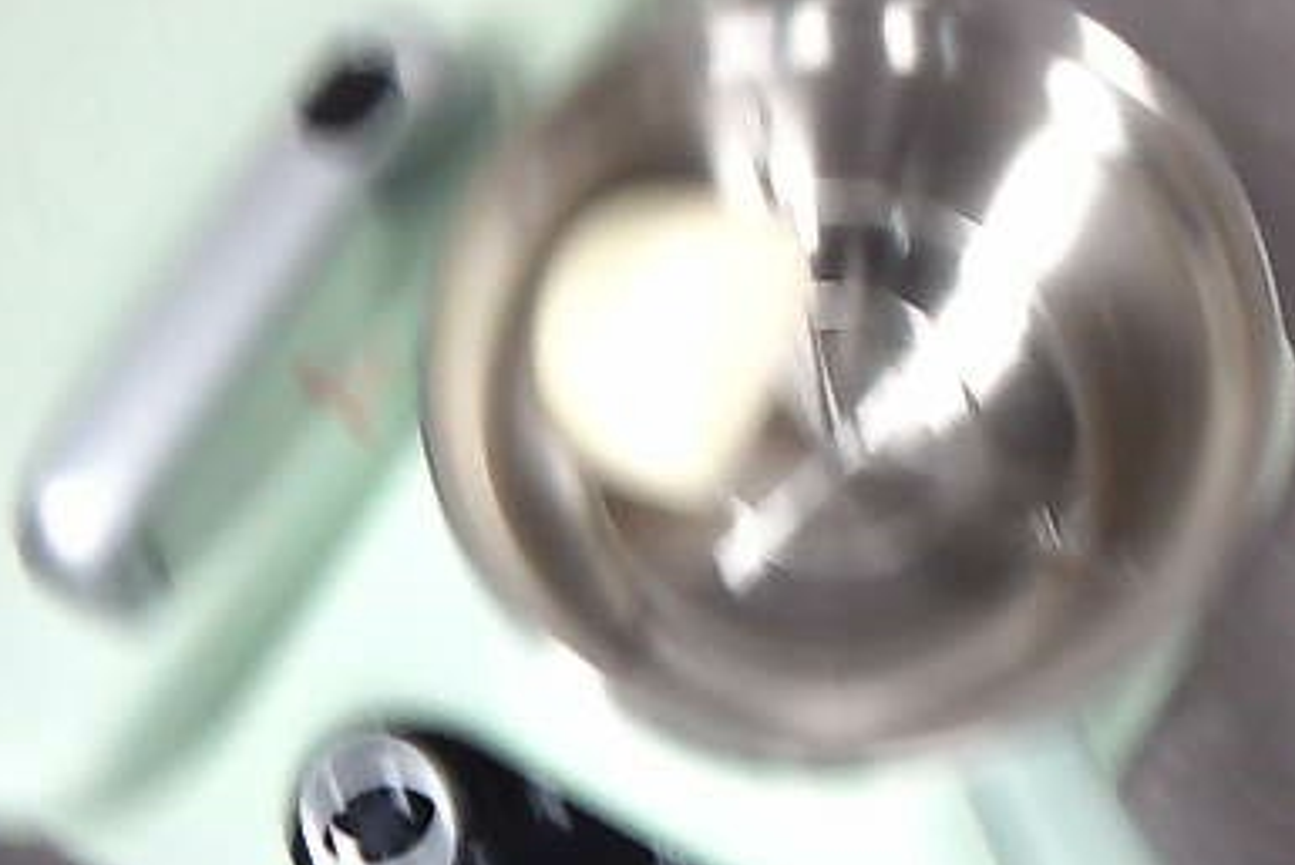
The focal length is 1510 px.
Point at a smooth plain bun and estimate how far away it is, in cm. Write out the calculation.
Pixel: (667, 341)
Opposite edges: (593, 463), (724, 209)
Apparent size = √((724 - 593)² + (463 - 209)²) = 286 px
Real size ≈ 5.6 cm
Distance from the camera = focal length × real size / apparent size = 1510 × 5.6 / 286 = 29.6 cm
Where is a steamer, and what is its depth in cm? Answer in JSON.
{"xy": [859, 348], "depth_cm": 31.2}
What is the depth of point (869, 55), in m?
0.292
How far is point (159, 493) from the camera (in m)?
0.297
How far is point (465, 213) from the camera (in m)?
0.268
